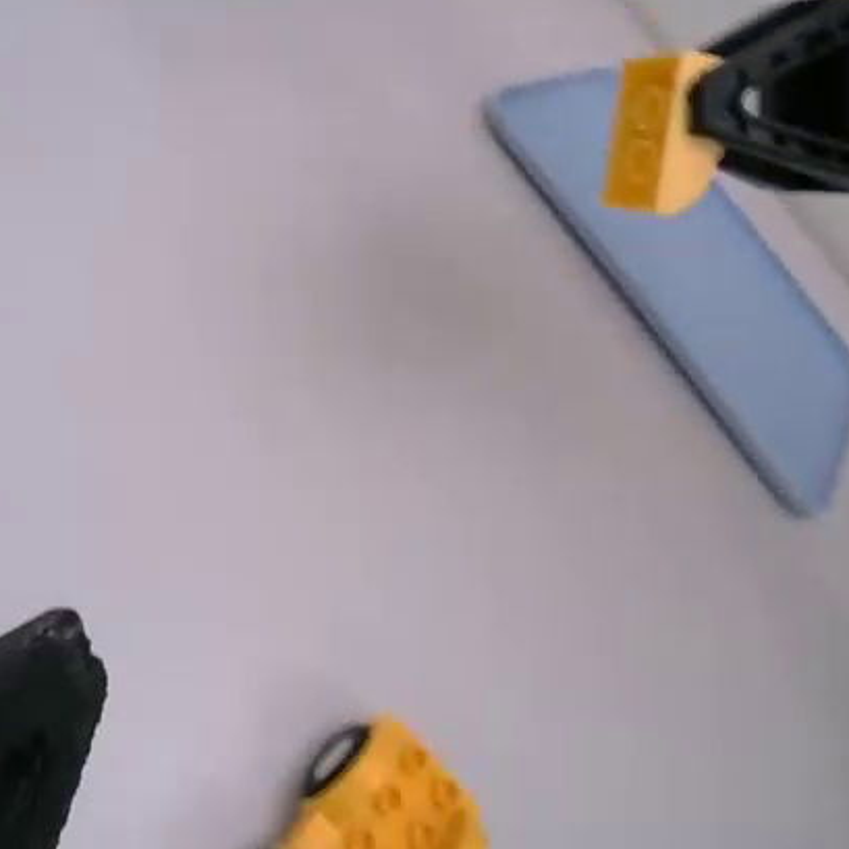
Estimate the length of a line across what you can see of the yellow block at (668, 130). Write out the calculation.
Actual size ≈ 4.5 cm
Edges: (657, 211), (679, 55)
Size in the image = √((679 - 657)² + (211 - 55)²) = 158 px
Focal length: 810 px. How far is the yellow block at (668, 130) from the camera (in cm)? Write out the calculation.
Distance = focal length · actual size / size in the image = 810 · 4.5 / 158 = 23.1 cm
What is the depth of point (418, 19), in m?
0.58
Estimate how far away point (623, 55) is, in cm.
81.3
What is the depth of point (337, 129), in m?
0.46
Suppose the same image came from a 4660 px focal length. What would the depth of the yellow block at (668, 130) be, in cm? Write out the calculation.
Distance = focal length · actual size / size in the image = 4660 · 4.5 / 158 = 132.7 cm
